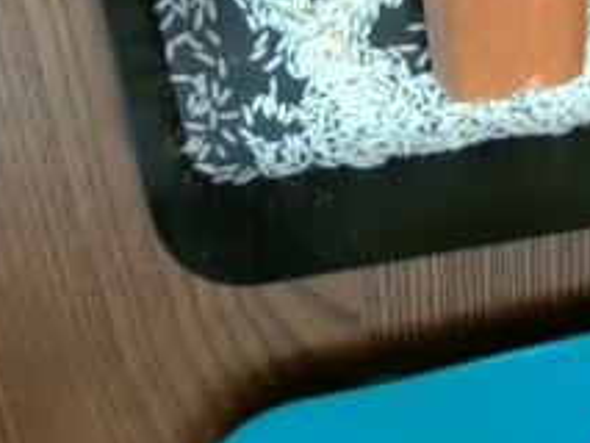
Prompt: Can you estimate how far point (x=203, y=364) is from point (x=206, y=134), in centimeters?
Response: 8.4 centimetres

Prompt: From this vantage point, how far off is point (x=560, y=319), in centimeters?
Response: 31.2 centimetres

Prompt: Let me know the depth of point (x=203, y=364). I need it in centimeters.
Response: 30.0 centimetres

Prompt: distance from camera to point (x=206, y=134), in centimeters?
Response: 25.7 centimetres

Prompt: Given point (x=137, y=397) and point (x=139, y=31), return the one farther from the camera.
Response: point (x=137, y=397)

